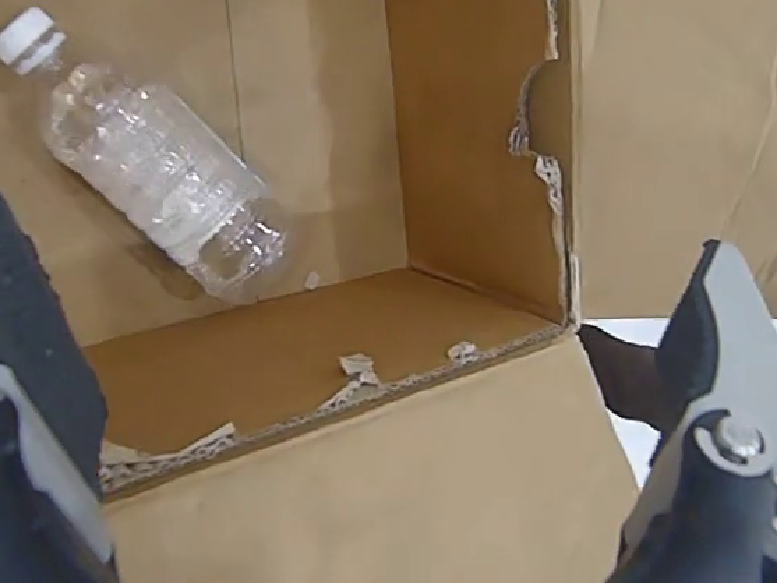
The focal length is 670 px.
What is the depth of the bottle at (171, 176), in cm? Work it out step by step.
Real size ≈ 20.5 cm
Opposite edges: (3, 28), (278, 270)
Size in the image = √((278 − 3)² + (270 − 28)²) = 366 px
Depth = focal length × real size ÷ size in the image = 670 × 20.5 ÷ 366 = 37.5 cm
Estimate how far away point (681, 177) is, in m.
0.334
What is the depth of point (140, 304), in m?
0.392
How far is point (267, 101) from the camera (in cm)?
41.4
